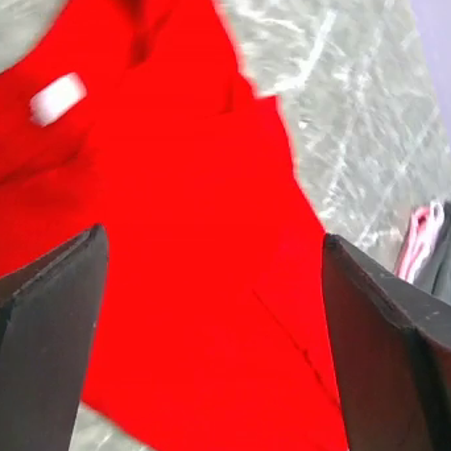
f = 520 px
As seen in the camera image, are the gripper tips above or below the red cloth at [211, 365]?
above
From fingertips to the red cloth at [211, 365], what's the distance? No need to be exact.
roughly 0.31 meters
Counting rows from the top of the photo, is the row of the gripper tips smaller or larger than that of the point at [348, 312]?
smaller
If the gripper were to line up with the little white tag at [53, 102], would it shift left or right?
left
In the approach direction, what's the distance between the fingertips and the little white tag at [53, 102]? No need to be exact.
roughly 0.13 meters
